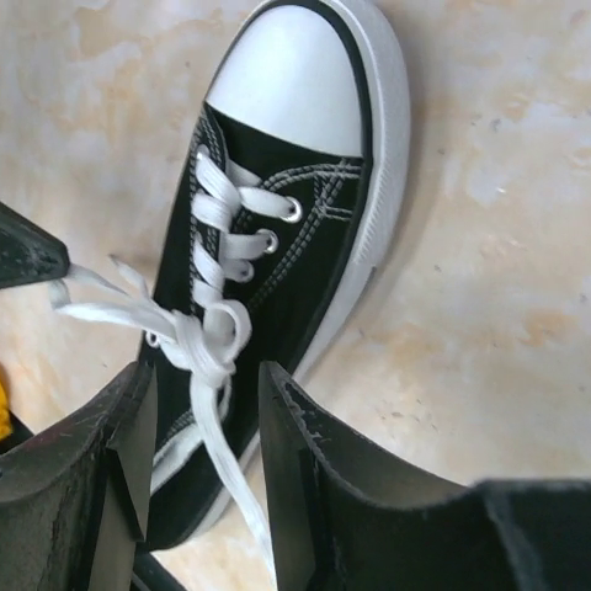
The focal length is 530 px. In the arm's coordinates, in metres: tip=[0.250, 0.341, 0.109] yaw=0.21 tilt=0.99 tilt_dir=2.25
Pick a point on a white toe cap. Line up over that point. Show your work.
White toe cap: at (285, 91)
Going straight down, the gripper lands at: (311, 348)
Gap right in the picture ≈ -0.001 m
Gap up in the picture ≈ 0.094 m
Picture right, in the arm's axes = (cos(yaw), sin(yaw)) = (cos(0.21), sin(0.21)) = (0.978, 0.208)
Picture up, in the arm's axes = (-sin(yaw), cos(yaw)) = (-0.208, 0.978)
Move = gap right * picture right + gap up * picture up = -0.001 * (0.978, 0.208) + 0.094 * (-0.208, 0.978) = (-0.021, 0.092) m
Target = tip + move = (0.250, 0.341) + (-0.021, 0.092) = (0.229, 0.433) m
Length of the move = sqrt((-0.021)^2 + 0.092^2) = 0.094 m
Lined up to begin with (within 0.02 m)? 0.094 >= 0.02, so no
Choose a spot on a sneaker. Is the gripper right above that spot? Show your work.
Sneaker: at (288, 197)
Going straight down, the gripper lands at: (311, 348)
Gap right in the picture ≈ -0.003 m
Gap up in the picture ≈ 0.057 m
Picture right, in the arm's axes = (cos(yaw), sin(yaw)) = (cos(0.21), sin(0.21)) = (0.978, 0.208)
Picture up, in the arm's axes = (-sin(yaw), cos(yaw)) = (-0.208, 0.978)
Move = gap right * picture right + gap up * picture up = -0.003 * (0.978, 0.208) + 0.057 * (-0.208, 0.978) = (-0.015, 0.055) m
Target = tip + move = (0.250, 0.341) + (-0.015, 0.055) = (0.235, 0.396) m
Length of the move = sqrt((-0.015)^2 + 0.055^2) = 0.057 m
Lined up (within 0.02 m)? 0.057 >= 0.02, so no
